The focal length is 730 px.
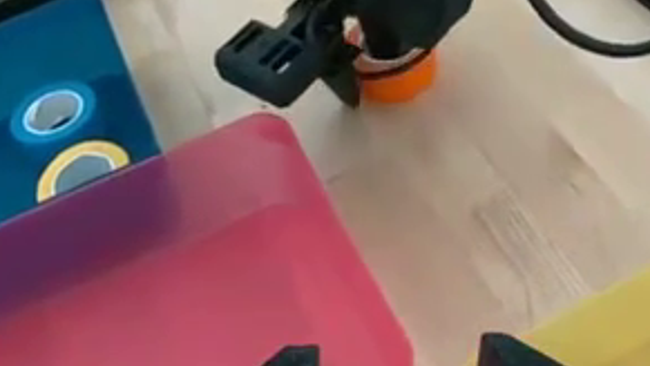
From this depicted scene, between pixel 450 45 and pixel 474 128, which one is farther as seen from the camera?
pixel 450 45

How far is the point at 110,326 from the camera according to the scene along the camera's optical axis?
1.374ft

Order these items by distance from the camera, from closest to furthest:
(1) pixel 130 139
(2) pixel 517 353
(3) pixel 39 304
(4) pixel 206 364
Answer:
1. (2) pixel 517 353
2. (4) pixel 206 364
3. (3) pixel 39 304
4. (1) pixel 130 139

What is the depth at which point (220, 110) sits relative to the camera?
519 mm

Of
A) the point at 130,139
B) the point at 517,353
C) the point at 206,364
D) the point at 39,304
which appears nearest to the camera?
the point at 517,353

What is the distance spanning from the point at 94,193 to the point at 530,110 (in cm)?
27.2

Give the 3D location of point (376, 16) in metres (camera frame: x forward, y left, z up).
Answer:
(0.407, -0.028, 0.091)

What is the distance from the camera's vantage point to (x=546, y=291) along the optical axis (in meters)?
0.385

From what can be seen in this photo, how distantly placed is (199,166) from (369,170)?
0.109 metres

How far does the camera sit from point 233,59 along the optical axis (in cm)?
40.9

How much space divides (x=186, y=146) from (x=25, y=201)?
0.523 feet

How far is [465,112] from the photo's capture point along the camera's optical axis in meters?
0.476

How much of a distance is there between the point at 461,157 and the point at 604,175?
0.085 metres

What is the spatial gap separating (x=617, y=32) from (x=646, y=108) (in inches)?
2.86

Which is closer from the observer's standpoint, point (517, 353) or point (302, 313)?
point (517, 353)

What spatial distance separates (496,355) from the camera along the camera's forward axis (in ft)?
0.312

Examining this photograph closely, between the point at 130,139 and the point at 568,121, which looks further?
the point at 130,139

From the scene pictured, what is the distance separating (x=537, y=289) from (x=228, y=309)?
172 mm

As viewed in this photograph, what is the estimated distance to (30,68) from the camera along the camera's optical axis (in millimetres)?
531

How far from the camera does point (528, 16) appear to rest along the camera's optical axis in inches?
20.64

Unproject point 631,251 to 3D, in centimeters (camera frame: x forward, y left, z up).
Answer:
(39.2, -16.7, -3.7)

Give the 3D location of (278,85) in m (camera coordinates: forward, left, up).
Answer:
(0.395, 0.025, 0.051)

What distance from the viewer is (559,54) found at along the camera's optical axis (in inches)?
19.46
